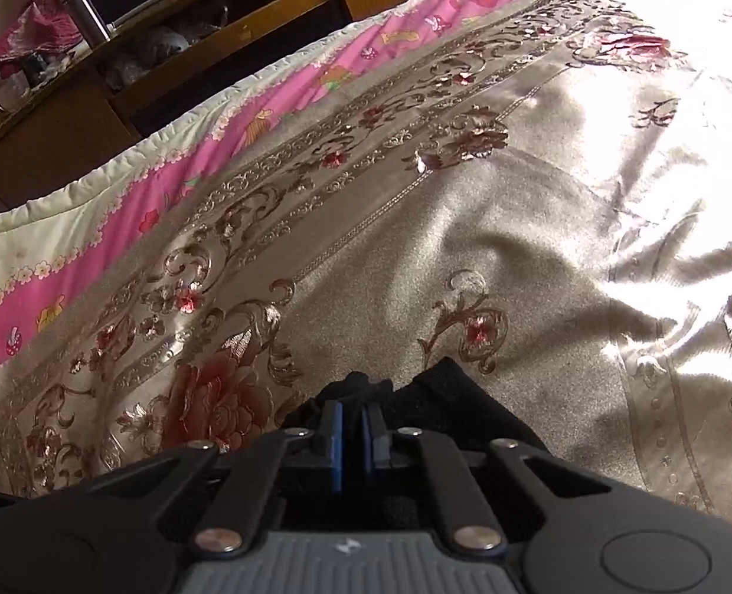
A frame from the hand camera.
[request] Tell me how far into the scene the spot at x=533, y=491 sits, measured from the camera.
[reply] Roughly 6.8 cm from the viewpoint.
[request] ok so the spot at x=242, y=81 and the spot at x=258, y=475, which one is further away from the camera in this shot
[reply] The spot at x=242, y=81 is further away.
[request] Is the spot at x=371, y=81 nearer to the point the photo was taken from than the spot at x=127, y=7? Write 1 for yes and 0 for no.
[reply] 1
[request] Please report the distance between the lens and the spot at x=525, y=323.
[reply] Approximately 23.7 cm.
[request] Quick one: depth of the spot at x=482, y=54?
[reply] Roughly 45.0 cm from the viewpoint.
